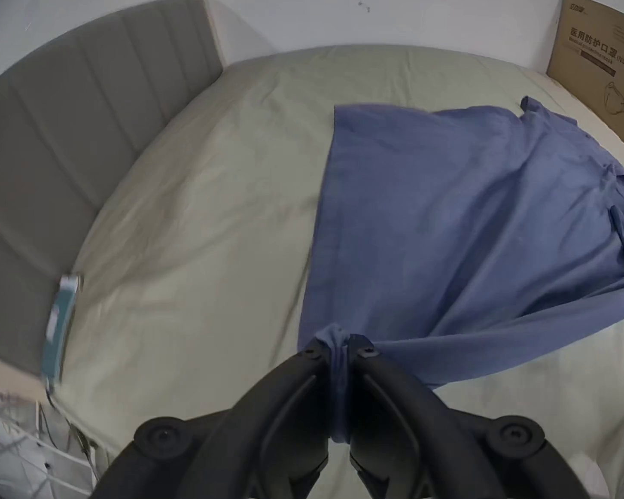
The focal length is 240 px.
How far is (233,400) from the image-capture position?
16.3cm

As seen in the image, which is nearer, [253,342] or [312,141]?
[253,342]

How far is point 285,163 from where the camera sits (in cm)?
30.7

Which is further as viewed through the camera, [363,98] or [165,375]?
[363,98]

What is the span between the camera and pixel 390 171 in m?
0.256

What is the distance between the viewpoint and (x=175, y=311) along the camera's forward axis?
213 mm

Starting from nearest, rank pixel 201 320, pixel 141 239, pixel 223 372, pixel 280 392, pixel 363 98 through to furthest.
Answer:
1. pixel 280 392
2. pixel 223 372
3. pixel 201 320
4. pixel 141 239
5. pixel 363 98

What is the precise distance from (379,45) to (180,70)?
0.707 meters

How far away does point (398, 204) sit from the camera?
0.231m

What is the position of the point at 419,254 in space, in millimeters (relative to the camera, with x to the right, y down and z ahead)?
(93, 5, 200)

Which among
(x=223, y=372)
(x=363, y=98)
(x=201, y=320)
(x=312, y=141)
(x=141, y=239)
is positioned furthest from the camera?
(x=363, y=98)

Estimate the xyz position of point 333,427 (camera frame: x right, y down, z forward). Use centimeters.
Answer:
(0.7, 7.8, 9.0)

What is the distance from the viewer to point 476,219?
20.6 centimetres

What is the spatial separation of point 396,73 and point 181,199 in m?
0.551

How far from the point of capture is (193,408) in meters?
0.161

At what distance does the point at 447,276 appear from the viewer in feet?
0.608

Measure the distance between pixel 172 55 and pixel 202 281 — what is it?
2.207 feet

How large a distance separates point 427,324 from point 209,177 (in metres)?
0.320

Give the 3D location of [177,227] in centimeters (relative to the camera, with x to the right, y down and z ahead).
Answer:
(-16.8, -2.6, 27.6)

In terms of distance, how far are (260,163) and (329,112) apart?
0.163 meters

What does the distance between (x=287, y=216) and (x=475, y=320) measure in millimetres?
203

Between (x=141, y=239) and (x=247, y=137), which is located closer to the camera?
(x=141, y=239)

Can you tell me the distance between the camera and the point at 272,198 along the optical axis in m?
0.275
